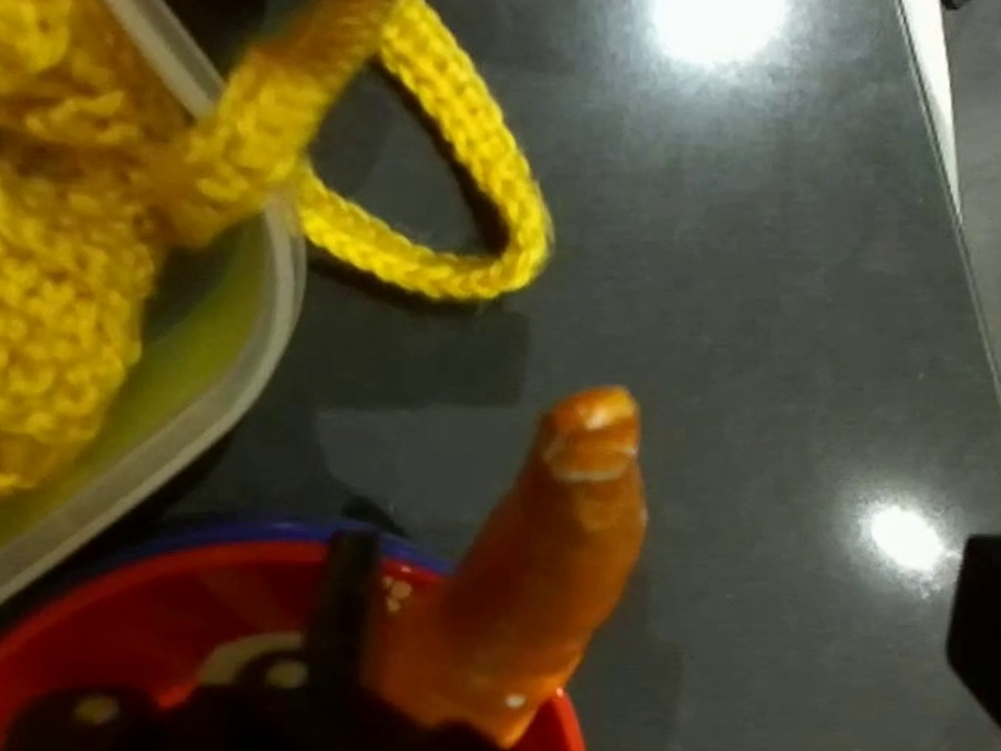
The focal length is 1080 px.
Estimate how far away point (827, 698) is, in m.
0.312
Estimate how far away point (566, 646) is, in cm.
15.1
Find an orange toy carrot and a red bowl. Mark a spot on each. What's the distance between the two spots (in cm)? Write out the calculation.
Orange toy carrot: pixel (476, 649), depth ≈ 15.3 cm
Red bowl: pixel (128, 635), depth ≈ 22.7 cm
Offset across the image ≈ 7.4 cm
Depth offset = 22.7 − 15.3 = 7.4 cm
Straight-line distance = √(offset across the image² + depth offset²) = √(7.4² + 7.4²) = 10.5 cm
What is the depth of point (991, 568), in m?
0.151
